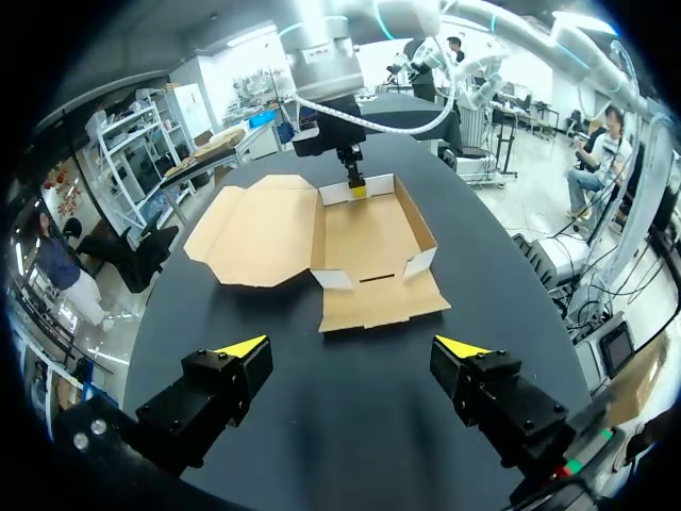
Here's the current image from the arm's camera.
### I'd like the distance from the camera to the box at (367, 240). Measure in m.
0.339 m, roughly.

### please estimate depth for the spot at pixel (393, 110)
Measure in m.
Maybe 1.033 m.

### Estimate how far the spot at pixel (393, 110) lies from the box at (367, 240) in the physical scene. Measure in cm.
I get 110.3 cm.

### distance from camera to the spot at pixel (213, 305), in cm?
Roughly 30.2 cm.

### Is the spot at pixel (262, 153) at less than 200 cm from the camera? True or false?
false

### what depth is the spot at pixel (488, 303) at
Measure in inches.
The spot at pixel (488, 303) sits about 9.2 in away.

